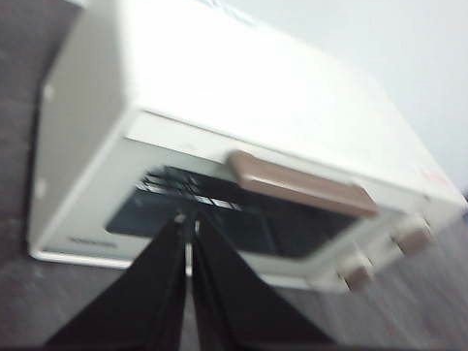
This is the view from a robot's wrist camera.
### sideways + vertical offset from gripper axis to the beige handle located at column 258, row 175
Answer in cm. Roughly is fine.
right: 4 centimeters, down: 6 centimeters

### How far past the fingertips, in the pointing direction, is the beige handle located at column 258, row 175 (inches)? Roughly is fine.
6 inches

